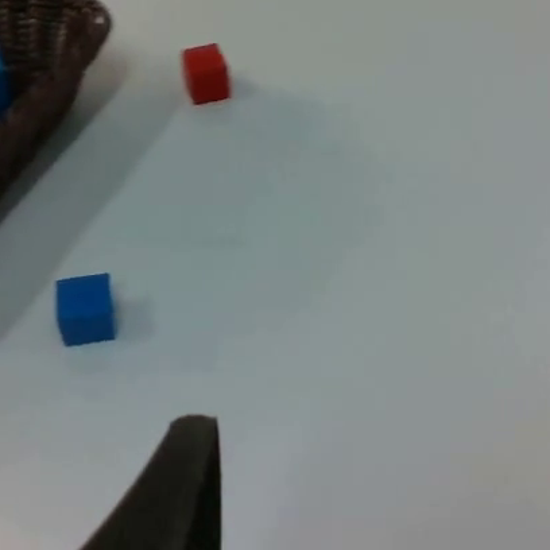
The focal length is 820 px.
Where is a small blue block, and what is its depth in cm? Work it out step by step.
Location: (84, 297)
Edge pixels: (80, 276), (89, 343)
Apparent span = √((89 − 80)² + (343 − 276)²) = 68 px
True span ≈ 3.7 cm
Depth = focal length × true span / apparent span = 820 × 3.7 / 68 = 44.6 cm
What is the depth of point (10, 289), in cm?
48.5
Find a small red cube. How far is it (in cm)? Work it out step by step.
Location: (206, 77)
Edge pixels: (200, 46), (211, 101)
Apparent span = √((211 − 200)² + (101 − 46)²) = 56 px
True span ≈ 4.0 cm
Depth = focal length × true span / apparent span = 820 × 4.0 / 56 = 58.6 cm
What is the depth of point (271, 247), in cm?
50.6
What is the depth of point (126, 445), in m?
0.42
